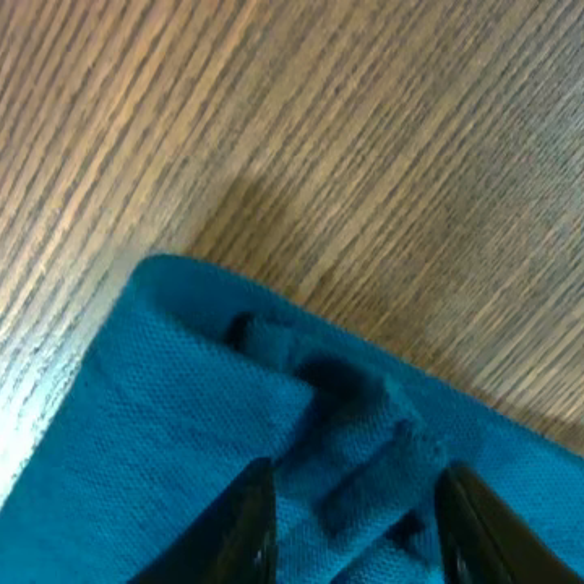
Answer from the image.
For the fingers to point straight at the deep-blue garment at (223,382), how much horizontal and vertical travel is needed? (Unit: cm) Digits only. Count right and up as positive.
-2.7, 1.4

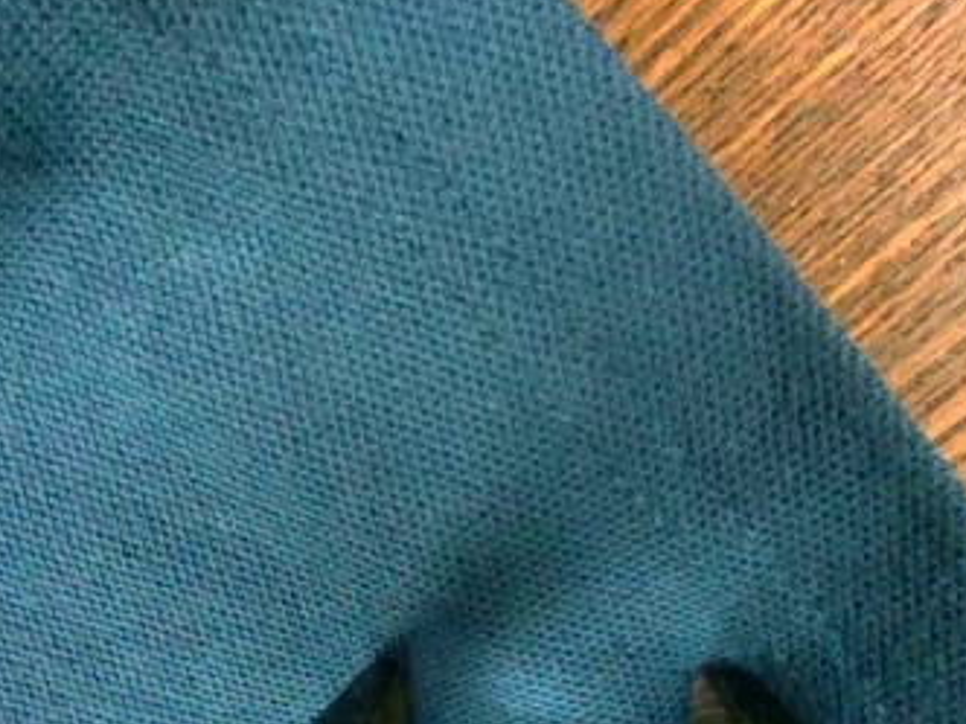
For the fingers to point straight at the blue cloth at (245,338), how much horizontal and vertical travel is needed? (Unit: cm) Digits only. Count right and up as positive.
-3.1, 3.7

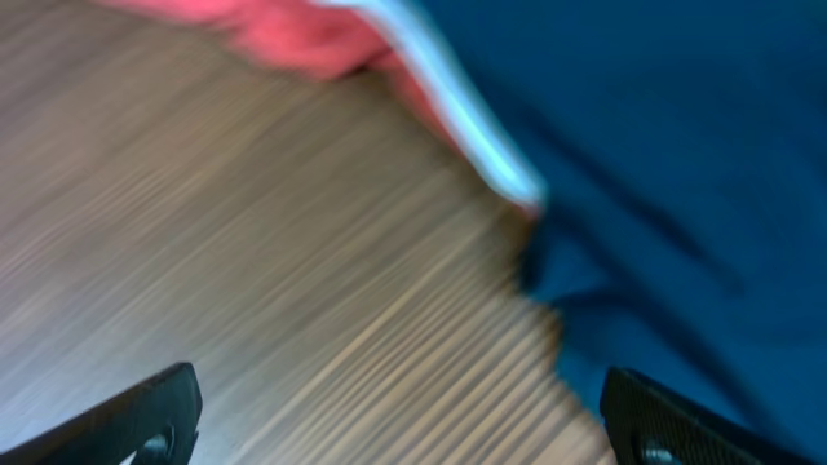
For the fingers to point straight at the deep-blue garment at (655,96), how much horizontal and vertical travel is needed? (Unit: cm) Digits only. Use signs: + is right and up.
11.9, 4.7

